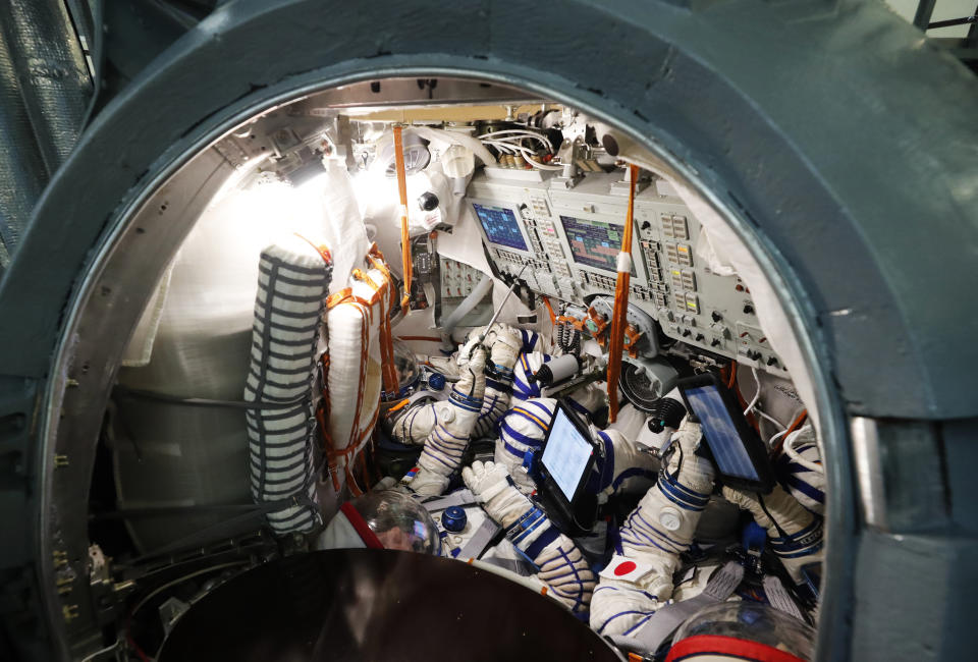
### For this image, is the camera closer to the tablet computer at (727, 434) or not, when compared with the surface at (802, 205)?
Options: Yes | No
No

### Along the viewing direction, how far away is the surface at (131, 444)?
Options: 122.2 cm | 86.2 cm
122.2 cm

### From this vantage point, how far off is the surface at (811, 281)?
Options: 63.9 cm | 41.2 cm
63.9 cm

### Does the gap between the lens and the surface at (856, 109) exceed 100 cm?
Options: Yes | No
No

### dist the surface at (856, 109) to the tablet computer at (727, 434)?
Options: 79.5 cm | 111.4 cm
79.5 cm

